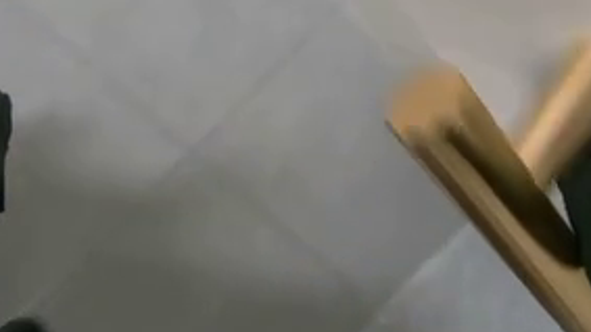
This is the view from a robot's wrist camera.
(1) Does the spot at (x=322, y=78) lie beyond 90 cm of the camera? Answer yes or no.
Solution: No
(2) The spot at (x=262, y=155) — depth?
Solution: Approx. 61.2 cm
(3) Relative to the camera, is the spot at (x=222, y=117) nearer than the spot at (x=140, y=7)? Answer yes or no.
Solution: No
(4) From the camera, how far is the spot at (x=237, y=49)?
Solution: Approx. 54.4 cm
